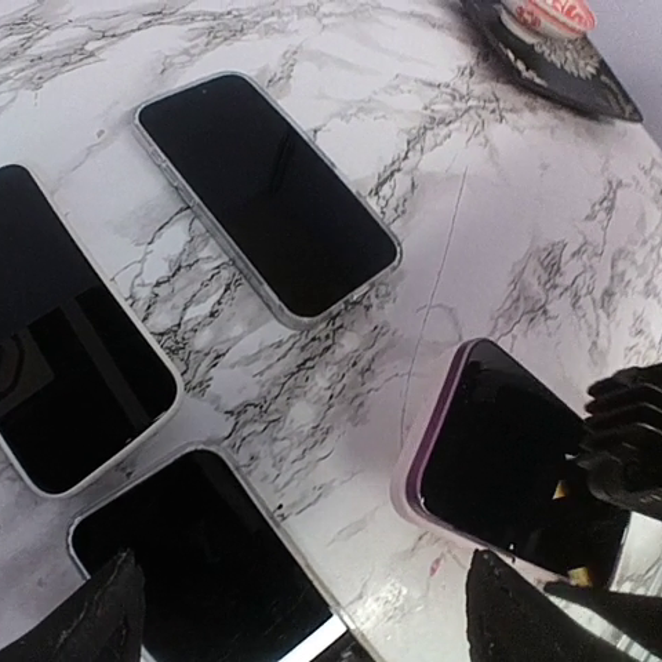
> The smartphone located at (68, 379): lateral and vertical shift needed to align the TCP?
92 mm left and 4 mm up in the end effector's frame.
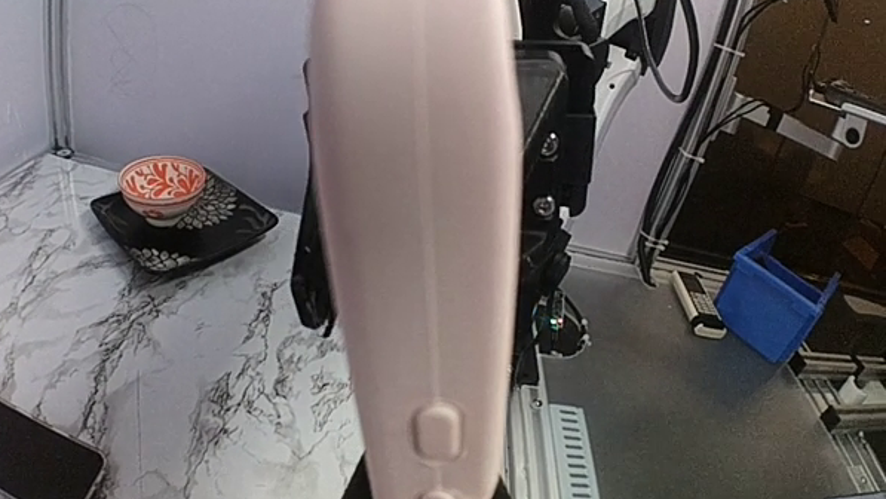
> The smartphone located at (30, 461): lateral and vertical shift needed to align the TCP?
300 mm left and 209 mm down in the end effector's frame.
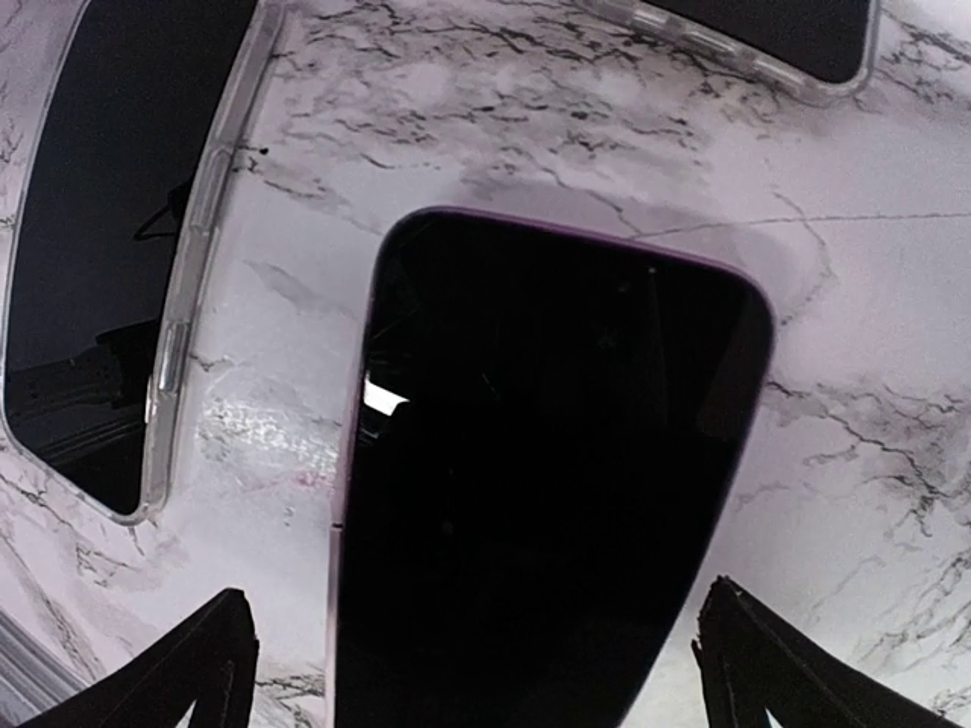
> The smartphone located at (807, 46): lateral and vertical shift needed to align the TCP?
70 mm right and 112 mm up in the end effector's frame.
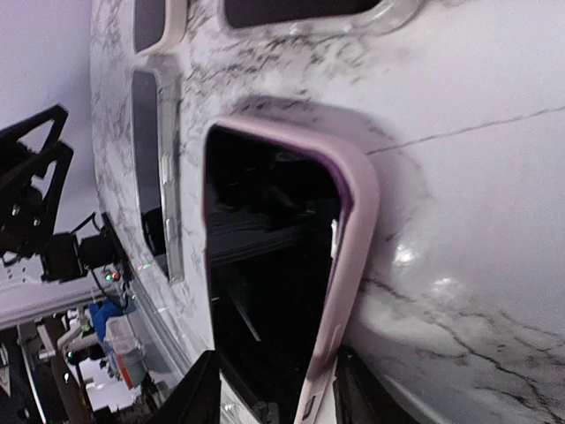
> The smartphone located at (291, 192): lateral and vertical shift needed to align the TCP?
3 mm right and 56 mm up in the end effector's frame.
